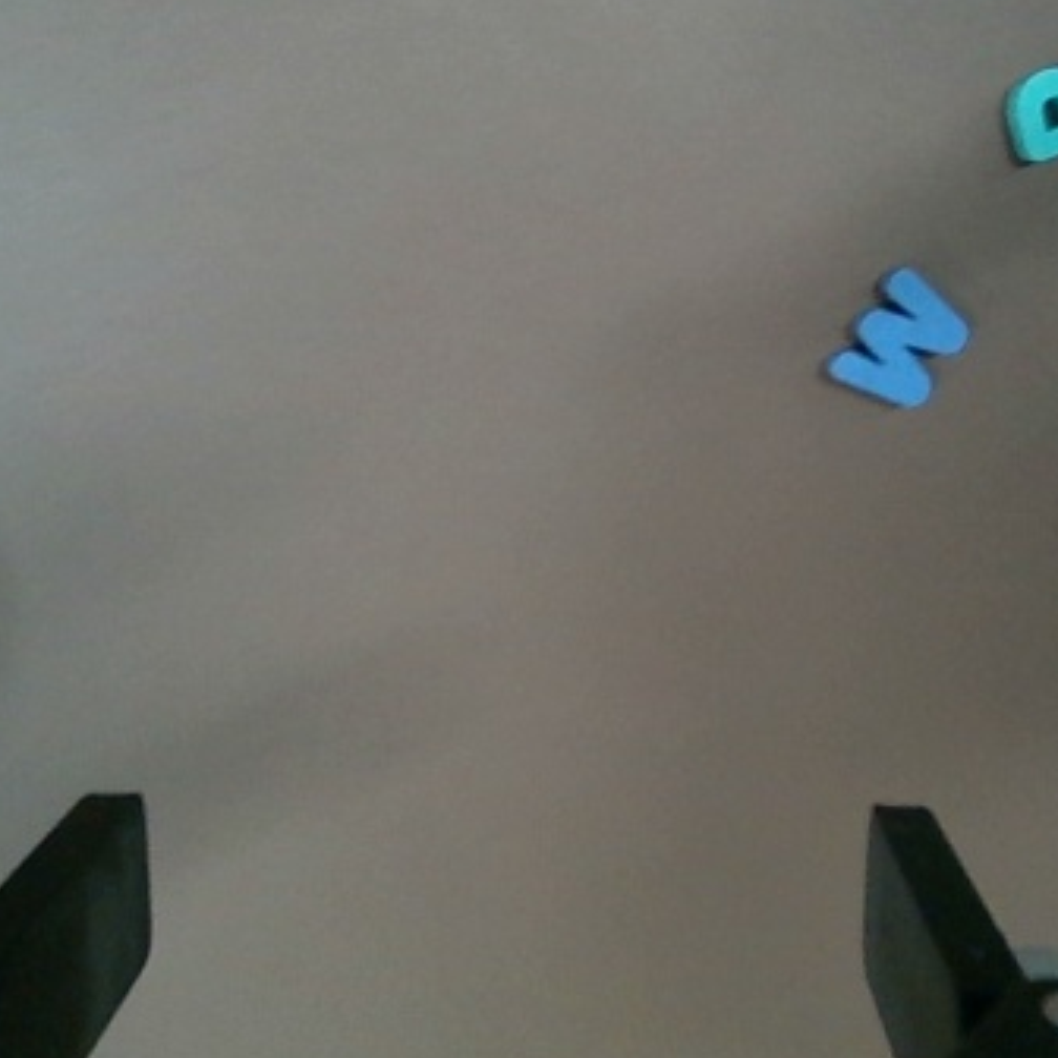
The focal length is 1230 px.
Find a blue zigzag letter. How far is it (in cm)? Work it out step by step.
Pixel: (908, 329)
Endpoints: (868, 395), (937, 294)
Span in pixels = sqrt((937 - 868)^2 + (395 - 294)^2) = 122 px
Physical span: about 3.7 cm
Distance from the camera = focal length * physical span / span in pixels = 1230 * 3.7 / 122 = 37.3 cm
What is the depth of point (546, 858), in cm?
41.4
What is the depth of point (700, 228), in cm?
36.4
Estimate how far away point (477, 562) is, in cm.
38.5
